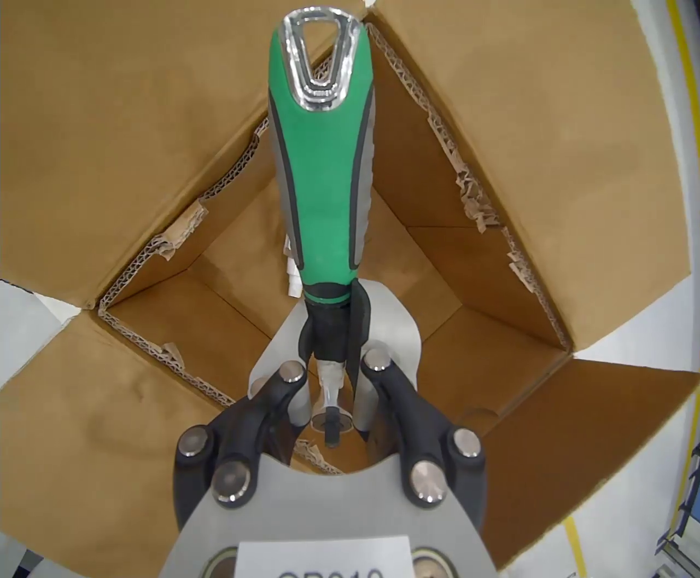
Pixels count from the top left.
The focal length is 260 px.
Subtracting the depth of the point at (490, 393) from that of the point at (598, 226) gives -9 centimetres.
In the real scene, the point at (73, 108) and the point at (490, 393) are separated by 38 centimetres, point to point.
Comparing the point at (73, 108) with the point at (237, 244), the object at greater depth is the point at (237, 244).
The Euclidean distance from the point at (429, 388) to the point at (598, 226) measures 24 centimetres.
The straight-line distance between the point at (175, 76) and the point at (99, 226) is 9 centimetres.
